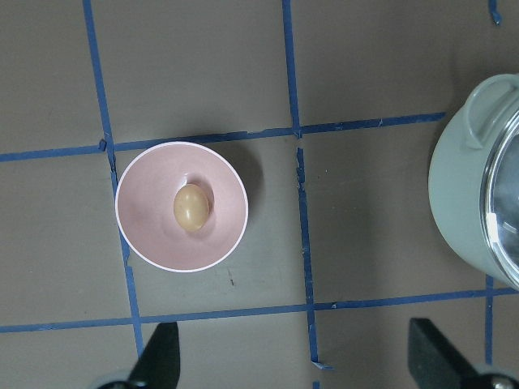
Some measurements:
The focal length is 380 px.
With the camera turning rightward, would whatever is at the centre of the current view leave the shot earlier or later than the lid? earlier
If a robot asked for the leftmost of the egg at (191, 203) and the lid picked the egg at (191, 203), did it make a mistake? no
